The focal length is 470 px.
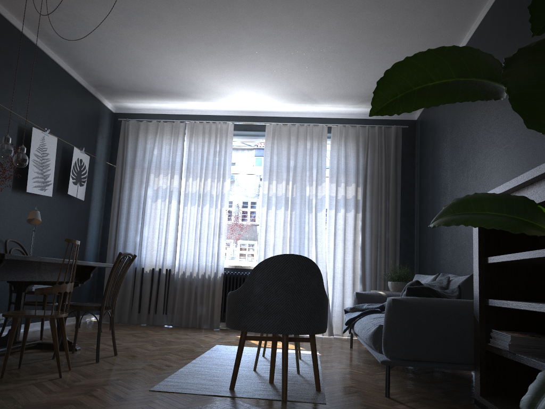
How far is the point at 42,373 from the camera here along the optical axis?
9.76 ft

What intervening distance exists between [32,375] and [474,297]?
2.71 metres

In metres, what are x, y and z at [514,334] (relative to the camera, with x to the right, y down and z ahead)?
(1.21, 0.61, 2.36)

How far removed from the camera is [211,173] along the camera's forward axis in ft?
21.1

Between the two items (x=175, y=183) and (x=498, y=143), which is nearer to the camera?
(x=498, y=143)

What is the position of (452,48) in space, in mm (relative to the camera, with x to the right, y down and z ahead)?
(340, -309, 893)

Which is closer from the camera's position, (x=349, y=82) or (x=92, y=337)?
(x=92, y=337)

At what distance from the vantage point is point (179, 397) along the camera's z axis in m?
2.56

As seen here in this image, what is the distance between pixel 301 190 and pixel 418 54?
17.5 feet

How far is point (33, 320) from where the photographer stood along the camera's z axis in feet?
16.6

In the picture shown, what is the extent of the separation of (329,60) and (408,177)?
216 centimetres

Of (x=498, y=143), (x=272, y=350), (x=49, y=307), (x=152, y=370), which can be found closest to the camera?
(x=272, y=350)

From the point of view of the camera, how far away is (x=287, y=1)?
13.1ft

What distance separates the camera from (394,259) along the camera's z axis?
6026 millimetres

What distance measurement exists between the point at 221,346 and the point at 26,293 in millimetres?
1819

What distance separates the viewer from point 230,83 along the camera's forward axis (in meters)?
5.73

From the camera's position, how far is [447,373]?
12.3ft

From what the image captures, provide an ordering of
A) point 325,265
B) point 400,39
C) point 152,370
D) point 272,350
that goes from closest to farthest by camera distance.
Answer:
point 272,350
point 152,370
point 400,39
point 325,265

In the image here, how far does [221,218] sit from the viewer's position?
6268 mm

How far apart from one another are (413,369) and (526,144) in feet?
6.42

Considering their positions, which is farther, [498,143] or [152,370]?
[498,143]

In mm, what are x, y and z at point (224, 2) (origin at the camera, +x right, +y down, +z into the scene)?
(-414, -1802, 4060)

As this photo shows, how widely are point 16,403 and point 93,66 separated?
13.8 feet
